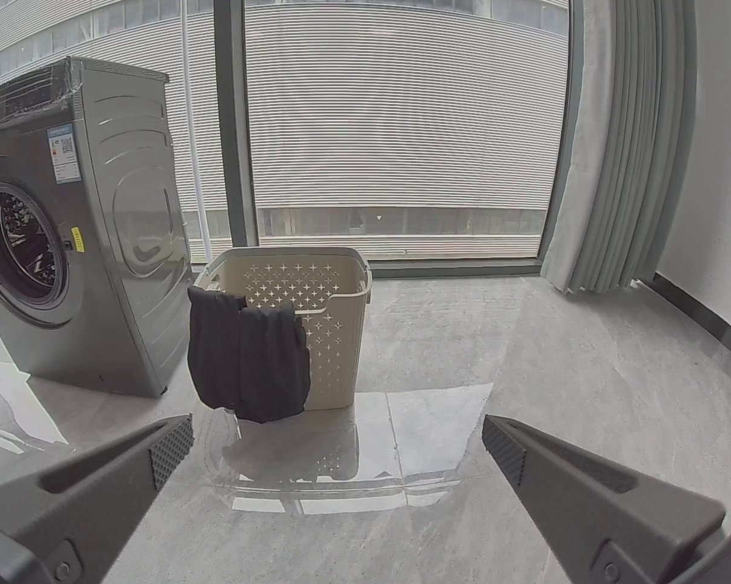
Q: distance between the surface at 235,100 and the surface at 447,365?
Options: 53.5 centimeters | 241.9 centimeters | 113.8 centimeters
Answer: 113.8 centimeters
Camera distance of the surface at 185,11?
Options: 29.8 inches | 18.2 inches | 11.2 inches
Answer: 29.8 inches
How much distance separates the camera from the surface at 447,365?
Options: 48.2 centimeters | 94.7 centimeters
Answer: 94.7 centimeters
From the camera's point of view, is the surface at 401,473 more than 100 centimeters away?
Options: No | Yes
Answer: No
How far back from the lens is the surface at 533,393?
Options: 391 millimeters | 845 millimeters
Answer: 845 millimeters
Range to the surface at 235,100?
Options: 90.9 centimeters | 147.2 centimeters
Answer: 90.9 centimeters
